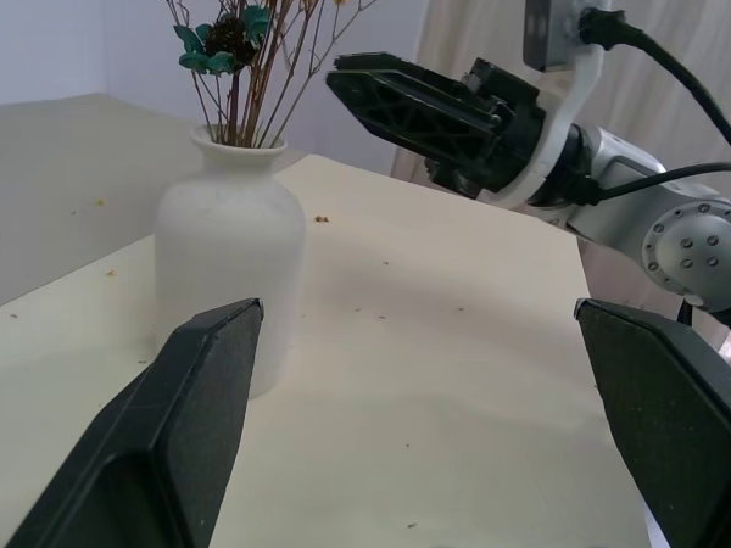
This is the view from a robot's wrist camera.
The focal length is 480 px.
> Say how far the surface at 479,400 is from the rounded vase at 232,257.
18.3 cm
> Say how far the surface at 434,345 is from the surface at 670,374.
28.7 cm
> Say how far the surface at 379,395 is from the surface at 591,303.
21.6 cm
